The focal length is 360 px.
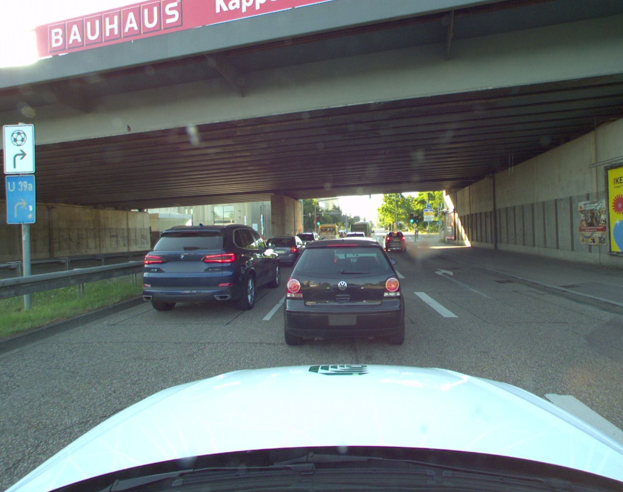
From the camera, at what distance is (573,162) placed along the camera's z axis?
40.7ft

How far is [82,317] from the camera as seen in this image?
6.66 m

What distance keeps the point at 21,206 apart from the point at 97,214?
304 inches

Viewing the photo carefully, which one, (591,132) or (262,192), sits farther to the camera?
(262,192)

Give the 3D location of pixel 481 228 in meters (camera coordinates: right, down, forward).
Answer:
(11.63, -1.22, 23.59)

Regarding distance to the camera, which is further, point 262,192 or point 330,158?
point 262,192

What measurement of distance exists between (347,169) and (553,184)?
33.9ft

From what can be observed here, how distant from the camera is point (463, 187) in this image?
31.4m

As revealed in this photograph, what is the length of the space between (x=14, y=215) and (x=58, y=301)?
88.0ft

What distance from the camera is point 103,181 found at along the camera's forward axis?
863 inches

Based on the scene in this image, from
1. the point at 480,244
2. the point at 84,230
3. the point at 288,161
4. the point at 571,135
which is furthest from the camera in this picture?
the point at 84,230

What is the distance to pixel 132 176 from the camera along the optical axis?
20.7m

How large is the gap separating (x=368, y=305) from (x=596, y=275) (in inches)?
336

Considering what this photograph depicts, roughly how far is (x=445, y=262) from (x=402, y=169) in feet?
21.5

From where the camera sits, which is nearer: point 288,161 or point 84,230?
point 288,161

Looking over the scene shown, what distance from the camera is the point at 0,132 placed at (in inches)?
268

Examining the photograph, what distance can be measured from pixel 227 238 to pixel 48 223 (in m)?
32.0

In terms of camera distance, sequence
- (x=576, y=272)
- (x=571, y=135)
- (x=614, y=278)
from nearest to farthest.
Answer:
(x=614, y=278)
(x=576, y=272)
(x=571, y=135)

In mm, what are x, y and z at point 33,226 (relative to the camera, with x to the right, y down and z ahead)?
(-22216, -1639, 30100)

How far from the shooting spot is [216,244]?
677cm

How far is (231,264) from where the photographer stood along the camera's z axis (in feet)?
21.9

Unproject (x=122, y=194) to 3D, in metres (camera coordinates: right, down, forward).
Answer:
(-14.52, -4.03, 28.31)

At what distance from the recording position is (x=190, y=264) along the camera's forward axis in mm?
6686
